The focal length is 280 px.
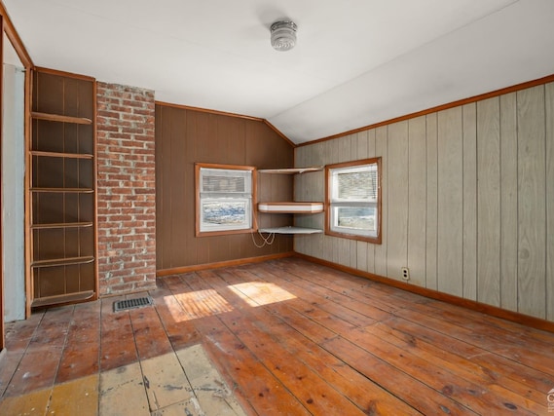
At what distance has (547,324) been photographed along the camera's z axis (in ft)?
8.16

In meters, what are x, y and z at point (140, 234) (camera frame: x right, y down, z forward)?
(-1.72, 0.33, 3.49)

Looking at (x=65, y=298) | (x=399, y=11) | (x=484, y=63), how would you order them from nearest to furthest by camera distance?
1. (x=399, y=11)
2. (x=484, y=63)
3. (x=65, y=298)

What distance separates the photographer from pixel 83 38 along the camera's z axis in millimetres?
2414

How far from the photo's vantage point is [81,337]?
7.65 feet

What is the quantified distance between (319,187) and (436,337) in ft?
9.58

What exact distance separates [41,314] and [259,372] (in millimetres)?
2433

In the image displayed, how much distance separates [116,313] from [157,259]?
48.6 inches

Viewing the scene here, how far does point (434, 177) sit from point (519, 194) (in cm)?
78

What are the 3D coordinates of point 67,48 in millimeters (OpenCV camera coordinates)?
(-1942, -1481, 2560)

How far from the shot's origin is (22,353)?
82.4 inches

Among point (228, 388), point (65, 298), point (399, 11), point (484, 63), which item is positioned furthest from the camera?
point (65, 298)

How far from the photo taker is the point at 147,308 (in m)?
2.95

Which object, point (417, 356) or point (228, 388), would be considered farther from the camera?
point (417, 356)

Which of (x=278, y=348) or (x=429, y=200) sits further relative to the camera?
(x=429, y=200)

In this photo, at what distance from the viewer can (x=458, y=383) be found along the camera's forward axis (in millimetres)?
1791

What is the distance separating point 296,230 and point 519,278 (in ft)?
9.37

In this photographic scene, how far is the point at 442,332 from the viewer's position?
8.09ft

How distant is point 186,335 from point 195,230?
2123mm

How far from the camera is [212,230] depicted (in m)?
4.49

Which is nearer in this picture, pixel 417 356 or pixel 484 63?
pixel 417 356

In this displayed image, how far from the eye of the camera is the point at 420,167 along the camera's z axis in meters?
3.40

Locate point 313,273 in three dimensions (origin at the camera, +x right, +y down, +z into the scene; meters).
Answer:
(0.55, 1.00, 4.30)
